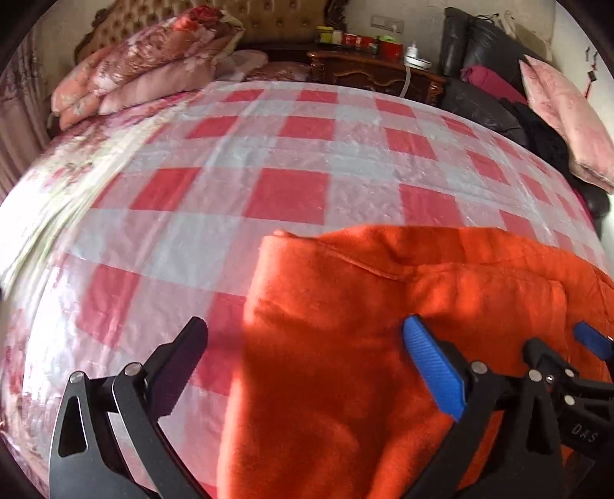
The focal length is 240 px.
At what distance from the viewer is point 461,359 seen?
2.60 inches

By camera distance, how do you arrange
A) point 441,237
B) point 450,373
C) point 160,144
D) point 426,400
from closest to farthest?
point 450,373
point 426,400
point 441,237
point 160,144

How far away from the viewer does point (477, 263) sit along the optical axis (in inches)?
4.61

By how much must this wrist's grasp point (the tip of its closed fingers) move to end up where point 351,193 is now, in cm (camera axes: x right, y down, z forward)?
(3.3, -7.8, 3.7)

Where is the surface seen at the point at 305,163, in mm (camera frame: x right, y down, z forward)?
(-1, -74, 188)

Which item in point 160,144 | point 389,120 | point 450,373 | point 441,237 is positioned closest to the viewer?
point 450,373

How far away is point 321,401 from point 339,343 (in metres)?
0.026

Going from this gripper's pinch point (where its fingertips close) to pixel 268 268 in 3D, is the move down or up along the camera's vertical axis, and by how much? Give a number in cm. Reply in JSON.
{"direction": "up", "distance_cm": 2.7}

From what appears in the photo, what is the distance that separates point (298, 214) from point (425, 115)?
281 mm

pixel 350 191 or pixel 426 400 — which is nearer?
pixel 426 400

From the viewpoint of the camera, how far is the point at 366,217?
0.155 m

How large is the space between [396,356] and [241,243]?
0.107 metres

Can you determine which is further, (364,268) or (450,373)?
(364,268)

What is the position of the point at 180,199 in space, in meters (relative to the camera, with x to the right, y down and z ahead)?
(-0.099, -0.041, 0.164)

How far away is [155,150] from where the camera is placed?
0.210 m

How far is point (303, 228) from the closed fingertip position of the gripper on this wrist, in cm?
5.4

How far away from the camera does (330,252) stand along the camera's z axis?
4.26 inches

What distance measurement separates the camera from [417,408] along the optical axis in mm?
82

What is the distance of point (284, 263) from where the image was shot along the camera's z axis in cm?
10.8

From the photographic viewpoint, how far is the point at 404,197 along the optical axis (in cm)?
16.8

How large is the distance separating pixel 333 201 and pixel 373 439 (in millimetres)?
145

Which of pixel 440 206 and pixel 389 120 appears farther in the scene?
pixel 389 120

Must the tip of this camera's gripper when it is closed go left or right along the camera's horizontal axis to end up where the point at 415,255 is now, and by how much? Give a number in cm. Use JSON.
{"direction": "right", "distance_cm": 5.7}

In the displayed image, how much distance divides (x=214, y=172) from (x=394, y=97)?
316 mm

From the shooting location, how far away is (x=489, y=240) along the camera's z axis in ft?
0.403

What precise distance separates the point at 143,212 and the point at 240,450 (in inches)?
7.01

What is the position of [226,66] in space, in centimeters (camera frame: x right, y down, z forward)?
(-33.0, -76.4, 70.8)
